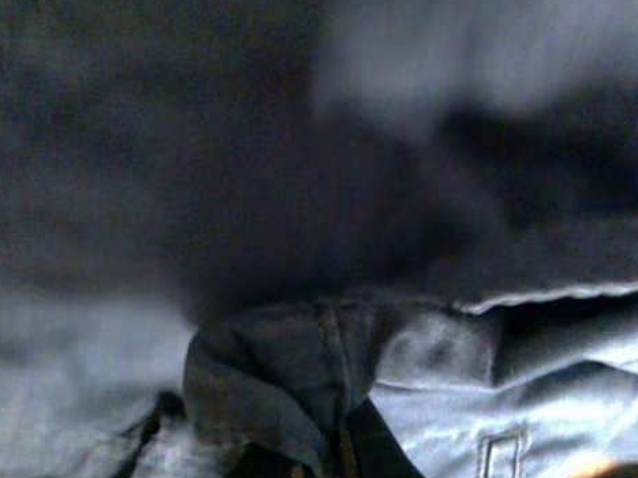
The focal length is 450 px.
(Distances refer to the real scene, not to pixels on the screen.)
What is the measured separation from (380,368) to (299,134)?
60 mm

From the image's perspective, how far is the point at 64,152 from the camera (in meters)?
0.074

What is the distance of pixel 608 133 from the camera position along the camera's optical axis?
129 mm

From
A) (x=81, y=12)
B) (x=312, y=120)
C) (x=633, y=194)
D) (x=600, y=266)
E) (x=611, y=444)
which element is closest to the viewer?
(x=81, y=12)

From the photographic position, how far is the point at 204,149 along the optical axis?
84mm

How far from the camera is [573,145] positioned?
12.7 cm

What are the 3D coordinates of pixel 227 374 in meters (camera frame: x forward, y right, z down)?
(0.095, -0.020, 0.029)

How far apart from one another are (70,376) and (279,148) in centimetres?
7.2

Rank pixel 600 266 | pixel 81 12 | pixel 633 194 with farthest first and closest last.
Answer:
pixel 633 194
pixel 600 266
pixel 81 12

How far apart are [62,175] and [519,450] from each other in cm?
16.9

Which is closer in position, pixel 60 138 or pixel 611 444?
pixel 60 138

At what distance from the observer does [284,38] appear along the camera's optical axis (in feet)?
0.255

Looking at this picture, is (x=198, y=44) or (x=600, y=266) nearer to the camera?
(x=198, y=44)

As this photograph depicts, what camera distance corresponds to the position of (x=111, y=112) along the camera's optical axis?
74 mm

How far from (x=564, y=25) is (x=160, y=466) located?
157 mm

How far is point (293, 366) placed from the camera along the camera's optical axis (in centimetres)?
9.9

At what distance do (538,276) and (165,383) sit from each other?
0.100 m

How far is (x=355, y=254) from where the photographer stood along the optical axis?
4.56 inches

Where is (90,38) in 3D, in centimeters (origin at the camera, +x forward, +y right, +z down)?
(6.6, -3.4, -3.0)

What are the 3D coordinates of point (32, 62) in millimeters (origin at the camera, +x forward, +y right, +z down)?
(66, -43, -26)

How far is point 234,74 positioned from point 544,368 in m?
0.116

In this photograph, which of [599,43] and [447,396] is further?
[447,396]

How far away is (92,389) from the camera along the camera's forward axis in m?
0.107
